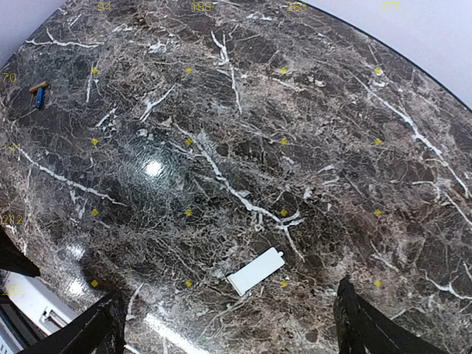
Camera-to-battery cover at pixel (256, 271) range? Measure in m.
0.265 metres.
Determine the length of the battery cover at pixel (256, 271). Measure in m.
0.067 metres.
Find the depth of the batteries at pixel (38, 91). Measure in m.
0.350 metres.
